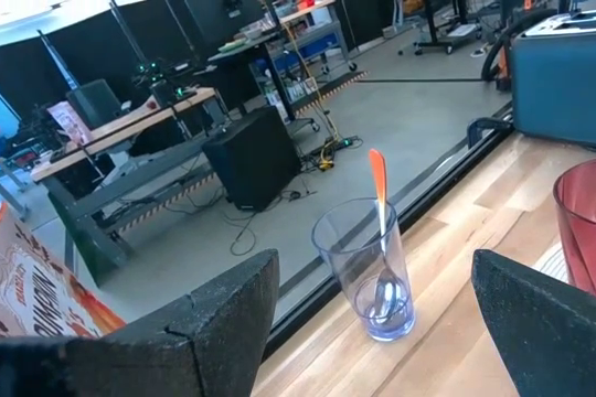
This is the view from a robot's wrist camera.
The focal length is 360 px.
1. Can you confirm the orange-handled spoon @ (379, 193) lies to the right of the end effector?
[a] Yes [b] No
a
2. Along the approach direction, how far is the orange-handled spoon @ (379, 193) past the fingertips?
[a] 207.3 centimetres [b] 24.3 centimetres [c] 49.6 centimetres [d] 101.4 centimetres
b
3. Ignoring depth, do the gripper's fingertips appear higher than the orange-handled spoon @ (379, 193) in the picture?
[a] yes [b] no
b
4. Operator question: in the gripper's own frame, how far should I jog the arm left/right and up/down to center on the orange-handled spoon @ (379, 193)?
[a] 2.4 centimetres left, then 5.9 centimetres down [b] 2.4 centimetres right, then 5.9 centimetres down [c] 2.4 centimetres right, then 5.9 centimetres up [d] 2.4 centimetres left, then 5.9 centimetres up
b
